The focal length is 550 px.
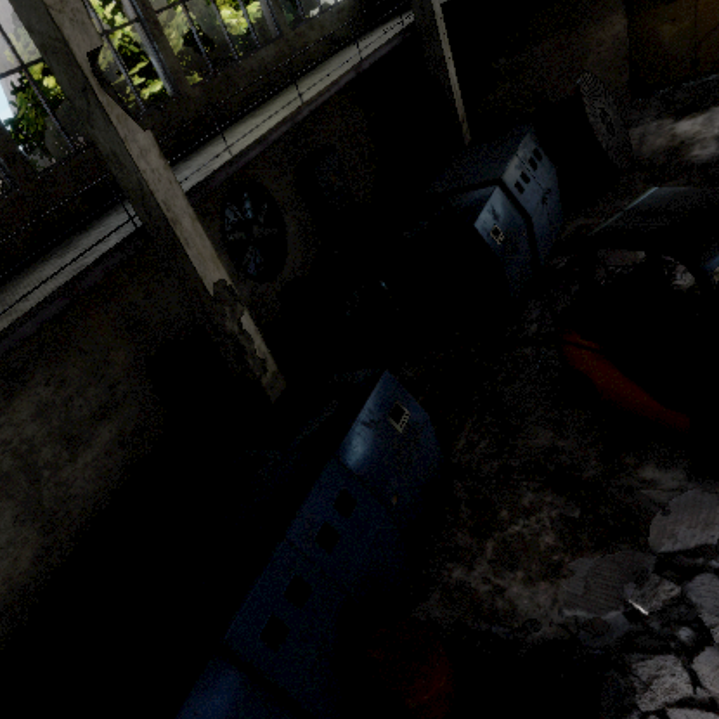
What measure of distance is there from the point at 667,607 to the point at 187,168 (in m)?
9.06

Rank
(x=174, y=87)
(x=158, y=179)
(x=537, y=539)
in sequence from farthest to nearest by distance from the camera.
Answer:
(x=174, y=87)
(x=158, y=179)
(x=537, y=539)

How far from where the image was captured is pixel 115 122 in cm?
632

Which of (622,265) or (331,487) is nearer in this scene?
(331,487)

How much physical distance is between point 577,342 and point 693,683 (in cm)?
382

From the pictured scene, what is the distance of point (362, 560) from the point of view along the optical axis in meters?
5.24

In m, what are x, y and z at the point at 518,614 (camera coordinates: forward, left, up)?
(5.40, -1.56, -2.55)

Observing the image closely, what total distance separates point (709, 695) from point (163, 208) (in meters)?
7.14

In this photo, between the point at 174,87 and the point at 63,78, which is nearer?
the point at 63,78

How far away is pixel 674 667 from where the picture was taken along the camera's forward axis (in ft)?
14.3

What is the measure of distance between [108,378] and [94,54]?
16.0ft

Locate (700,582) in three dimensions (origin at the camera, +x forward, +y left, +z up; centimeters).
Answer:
(514, -307, -206)

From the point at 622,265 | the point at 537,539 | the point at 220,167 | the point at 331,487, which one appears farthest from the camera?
the point at 622,265

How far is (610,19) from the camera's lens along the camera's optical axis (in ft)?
51.5

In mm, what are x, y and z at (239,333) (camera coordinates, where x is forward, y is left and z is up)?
(7877, 1739, 332)

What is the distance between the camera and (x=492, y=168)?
34.8 feet

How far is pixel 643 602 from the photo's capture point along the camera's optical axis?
16.6 ft

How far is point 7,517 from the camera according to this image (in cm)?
753

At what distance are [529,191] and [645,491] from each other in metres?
6.25

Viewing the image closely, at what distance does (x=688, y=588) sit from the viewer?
16.8ft

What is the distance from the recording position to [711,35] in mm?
15429

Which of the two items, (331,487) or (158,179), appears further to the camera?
(158,179)

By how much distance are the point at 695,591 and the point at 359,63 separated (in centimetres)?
1088
